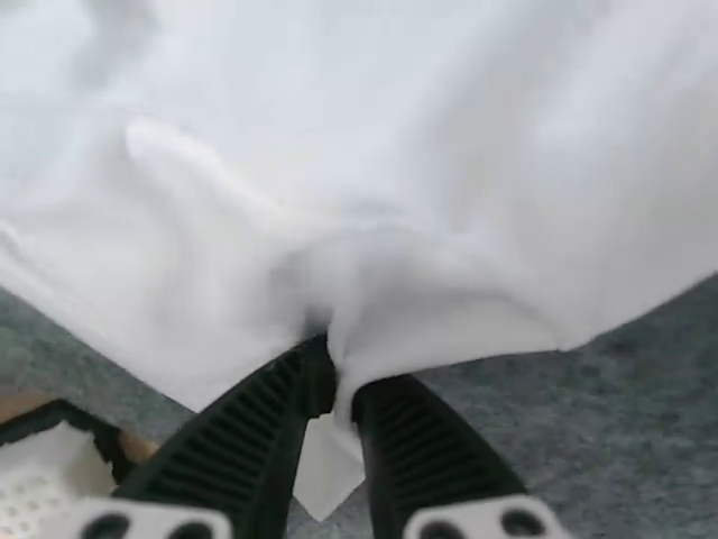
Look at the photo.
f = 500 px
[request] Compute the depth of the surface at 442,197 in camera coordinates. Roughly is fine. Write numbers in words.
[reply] Ten centimetres.
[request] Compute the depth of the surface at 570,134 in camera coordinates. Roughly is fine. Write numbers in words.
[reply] Nine centimetres.
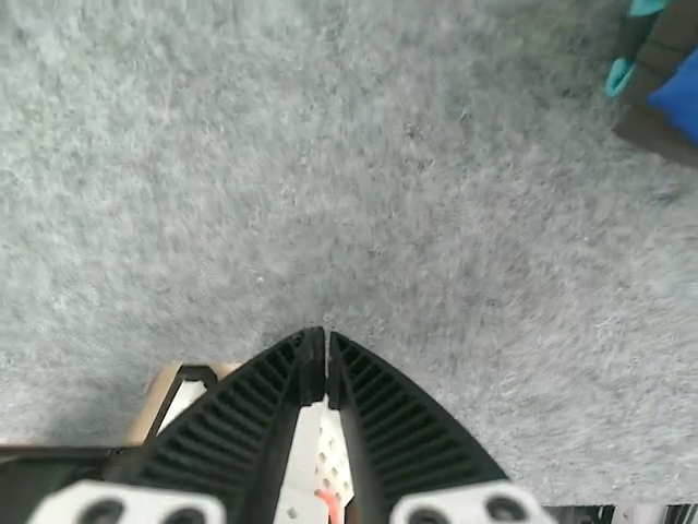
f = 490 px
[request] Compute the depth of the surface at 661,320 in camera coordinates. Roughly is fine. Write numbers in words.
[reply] Twenty-two centimetres.
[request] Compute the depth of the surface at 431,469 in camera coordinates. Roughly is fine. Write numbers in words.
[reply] Eight centimetres.
